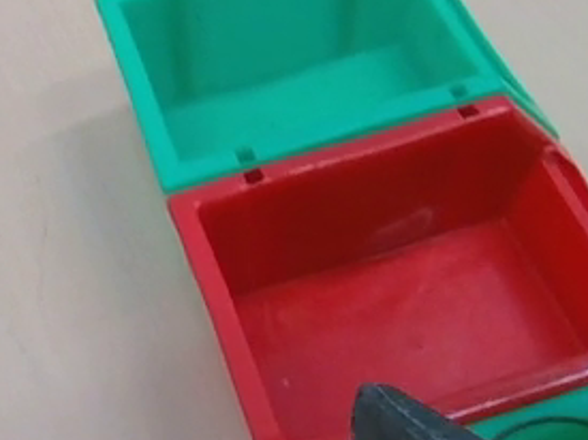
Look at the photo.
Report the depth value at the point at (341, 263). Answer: 0.389 m
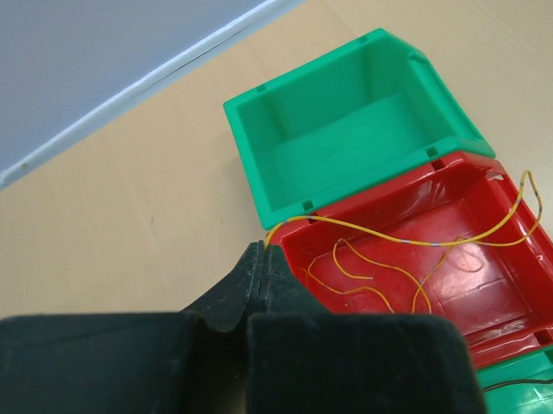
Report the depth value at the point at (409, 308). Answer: 0.266 m
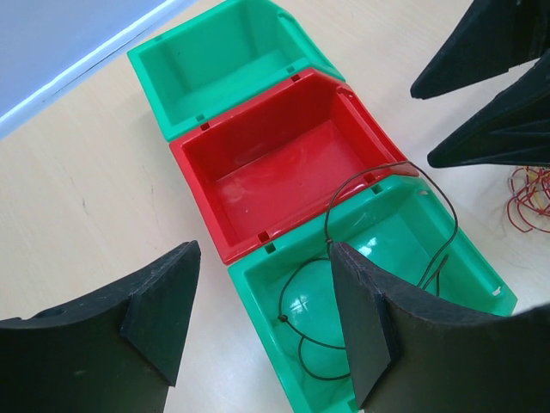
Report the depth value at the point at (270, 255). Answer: 0.235 m
